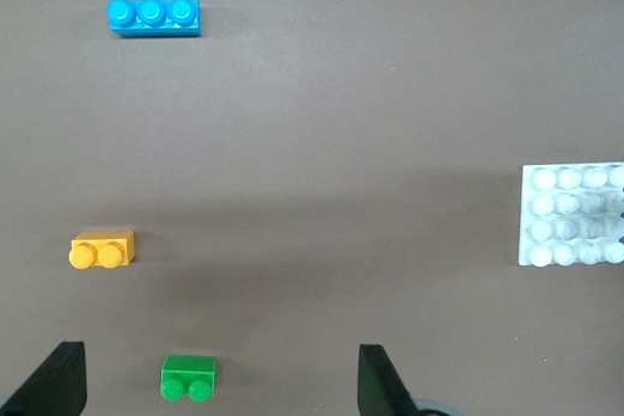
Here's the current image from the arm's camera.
(1) Would nudging the green brick at [187, 374] a little to the right in the camera's view make the gap between the green brick at [187, 374] and the gripper smaller or larger? Return JSON.
Solution: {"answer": "smaller"}
(2) In a y-up frame laid over the photo, is the y component of the offset vector from the small orange-yellow plastic block at [95, 249] toward the green brick at [187, 374] positive or negative? Return JSON.
Solution: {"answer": "negative"}
